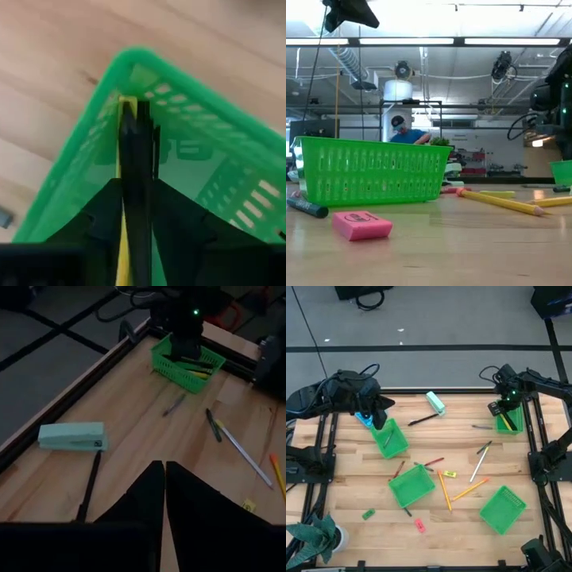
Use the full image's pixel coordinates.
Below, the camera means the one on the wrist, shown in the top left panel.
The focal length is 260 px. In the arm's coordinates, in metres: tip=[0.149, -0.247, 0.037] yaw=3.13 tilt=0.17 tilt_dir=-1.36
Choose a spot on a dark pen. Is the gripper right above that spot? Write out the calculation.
Dark pen: pixel (134, 151)
Going straight down, the gripper lands at: (138, 189)
Offset right in the picture ~ -0.001 m
Offset up in the picture ~ 0.016 m
Picture right, in the arm's axes = (cos(yaw), sin(yaw)) = (cos(3.13), sin(3.13)) = (-1.000, 0.012)
Picture up, in the arm's axes = (-sin(yaw), cos(yaw)) = (-0.012, -1.000)
Move = offset right * picture right + offset up * picture up = -0.001 * (-1.000, 0.012) + 0.016 * (-0.012, -1.000) = (0.001, -0.016) m
Target = tip + move = (0.149, -0.247) + (0.001, -0.016) = (0.150, -0.263) m
Distance to move = sqrt(0.001**2 + (-0.016)**2) = 0.016 m
Lined up (within 0.02 m)? 0.016 < 0.02, so yes
